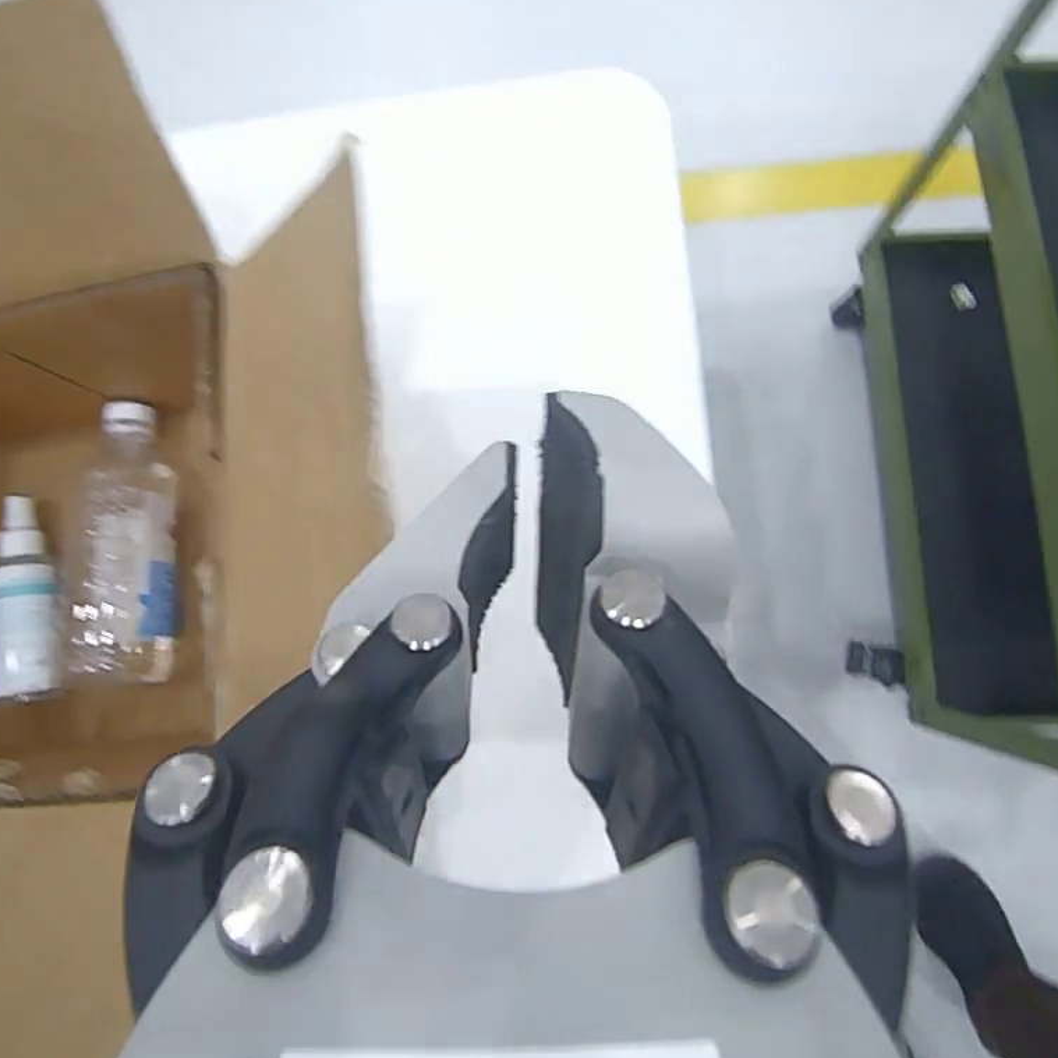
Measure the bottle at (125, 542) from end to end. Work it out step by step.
True size ≈ 17.8 cm
Edge pixels: (120, 681), (132, 402)
Apparent size = √((132 - 120)² + (681 - 402)²) = 279 px
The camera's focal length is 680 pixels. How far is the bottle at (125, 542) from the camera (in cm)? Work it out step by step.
Distance from the camera = focal length × true size / apparent size = 680 × 17.8 / 279 = 43.4 cm
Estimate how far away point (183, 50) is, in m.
1.358
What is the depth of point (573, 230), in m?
0.478
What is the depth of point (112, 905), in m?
0.246
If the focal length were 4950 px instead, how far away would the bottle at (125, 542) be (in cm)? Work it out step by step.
Distance from the camera = focal length × true size / apparent size = 4950 × 17.8 / 279 = 315.8 cm
